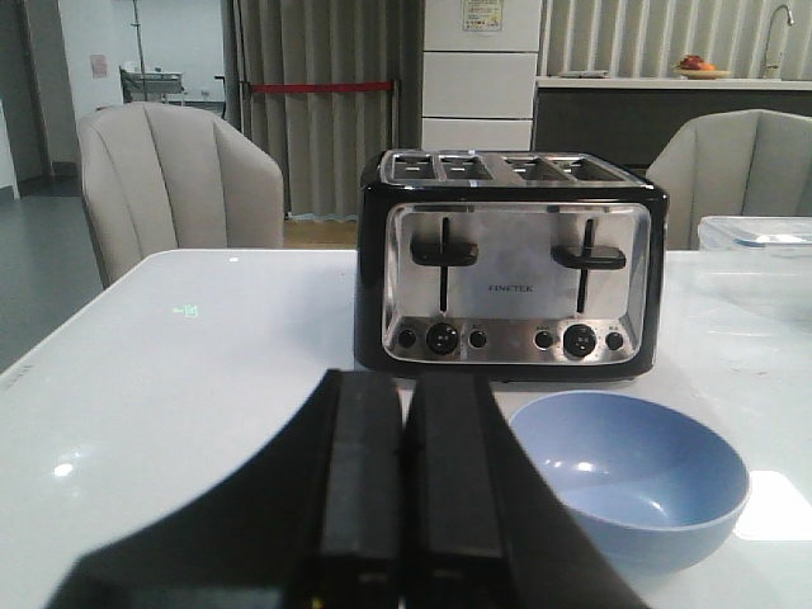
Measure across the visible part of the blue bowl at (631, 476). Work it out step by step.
Actual span ≈ 12.9 cm
Opposite edges: (581, 392), (711, 554)
Apparent span = sqrt((711 - 581)^2 + (554 - 392)^2) = 208 px
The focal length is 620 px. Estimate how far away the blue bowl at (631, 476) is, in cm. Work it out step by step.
Depth = focal length * actual span / apparent span = 620 * 12.9 / 208 = 38.5 cm
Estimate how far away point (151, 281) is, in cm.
78.3
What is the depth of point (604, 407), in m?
0.420
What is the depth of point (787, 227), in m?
0.759
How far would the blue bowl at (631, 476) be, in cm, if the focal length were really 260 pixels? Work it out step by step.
Depth = focal length * actual span / apparent span = 260 * 12.9 / 208 = 16.1 cm
